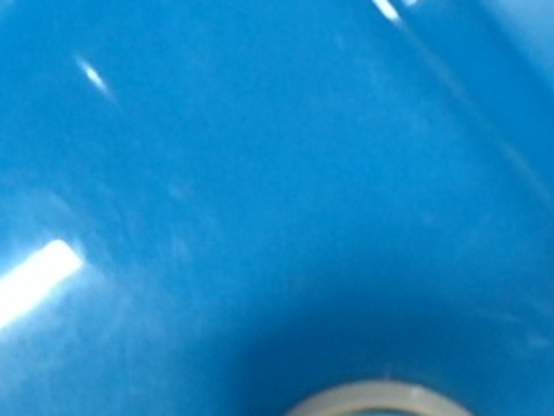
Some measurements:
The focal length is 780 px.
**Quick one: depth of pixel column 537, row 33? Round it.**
Approx. 13 cm

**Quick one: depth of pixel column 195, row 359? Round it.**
Approx. 18 cm

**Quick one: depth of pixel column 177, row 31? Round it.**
Approx. 17 cm

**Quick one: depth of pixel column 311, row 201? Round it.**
Approx. 17 cm

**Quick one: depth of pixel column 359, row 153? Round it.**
Approx. 17 cm

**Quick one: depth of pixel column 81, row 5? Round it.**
Approx. 17 cm

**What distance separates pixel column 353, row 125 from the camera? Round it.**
Approx. 17 cm

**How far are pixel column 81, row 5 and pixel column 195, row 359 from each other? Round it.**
Approx. 8 cm

